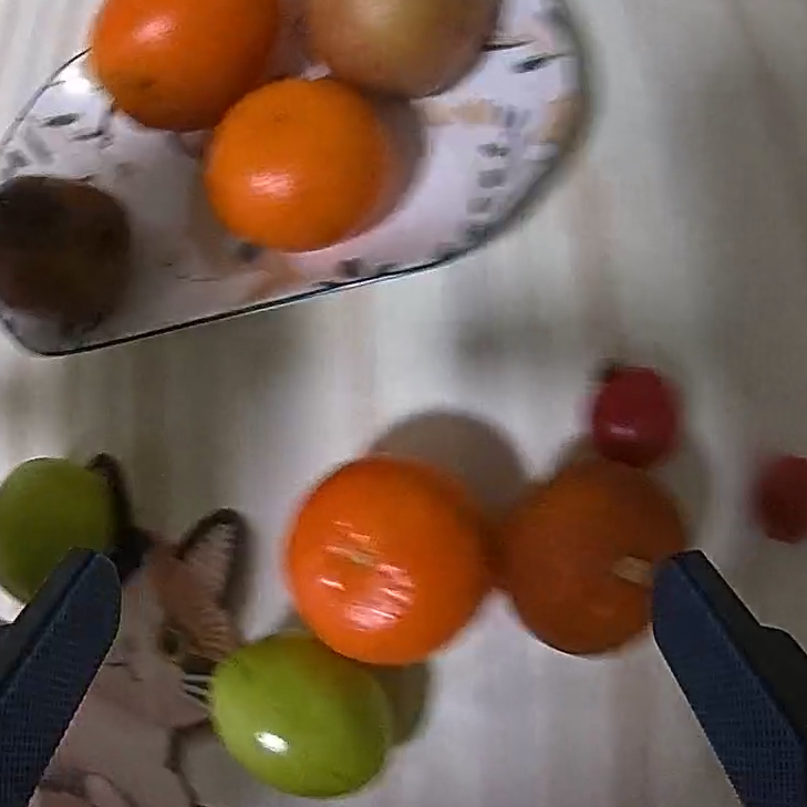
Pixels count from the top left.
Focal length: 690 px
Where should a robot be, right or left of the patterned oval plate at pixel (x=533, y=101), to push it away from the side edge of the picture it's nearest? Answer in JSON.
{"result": "right"}
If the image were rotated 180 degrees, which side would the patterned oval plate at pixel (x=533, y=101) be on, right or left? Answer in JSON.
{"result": "left"}
